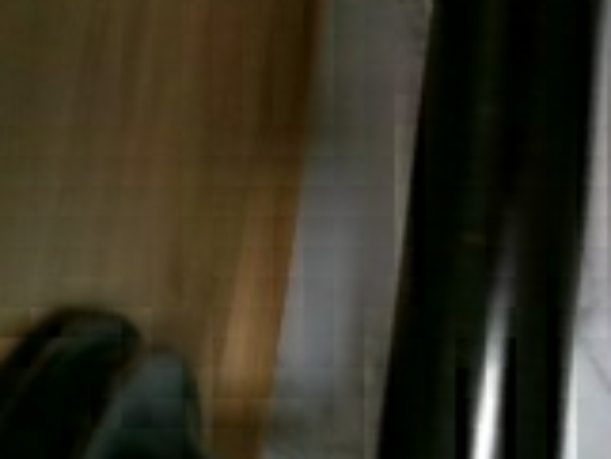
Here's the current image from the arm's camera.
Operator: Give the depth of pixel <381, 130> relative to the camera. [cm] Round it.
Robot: 22 centimeters
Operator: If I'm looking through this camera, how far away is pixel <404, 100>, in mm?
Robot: 221 millimeters
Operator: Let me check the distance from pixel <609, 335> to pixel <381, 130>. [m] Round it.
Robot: 0.06 meters
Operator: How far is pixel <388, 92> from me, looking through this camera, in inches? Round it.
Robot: 9 inches
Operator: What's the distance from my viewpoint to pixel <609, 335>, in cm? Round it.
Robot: 21 centimeters
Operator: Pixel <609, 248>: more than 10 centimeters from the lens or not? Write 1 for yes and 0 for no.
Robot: 1
